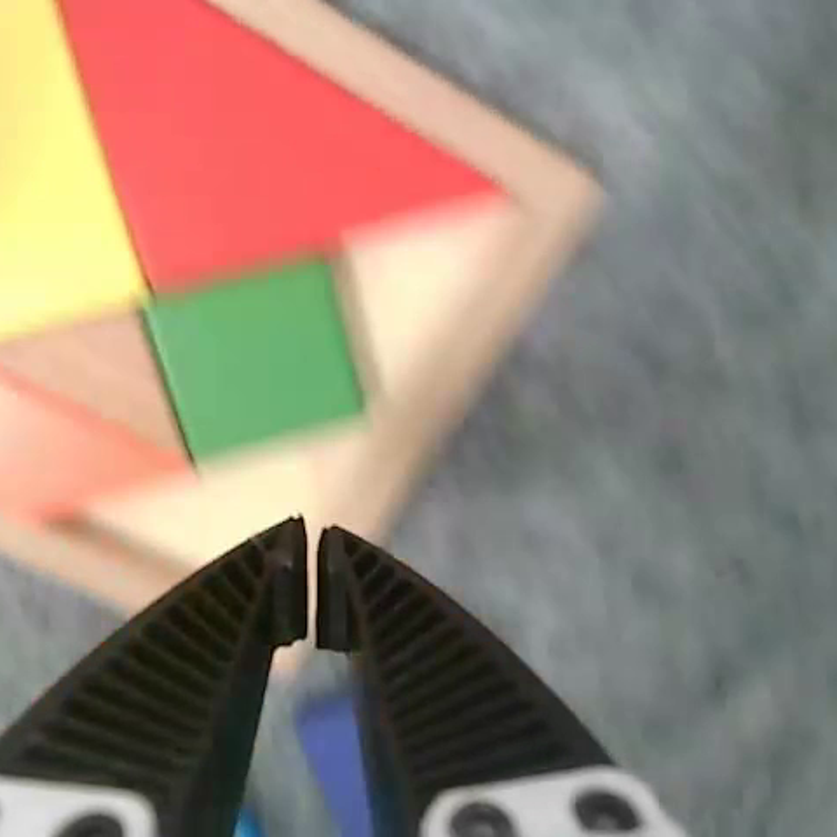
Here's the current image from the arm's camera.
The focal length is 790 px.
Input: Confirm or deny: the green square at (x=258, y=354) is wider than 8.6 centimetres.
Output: no
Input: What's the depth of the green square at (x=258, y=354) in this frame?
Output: Roughly 6.0 inches from the viewpoint.
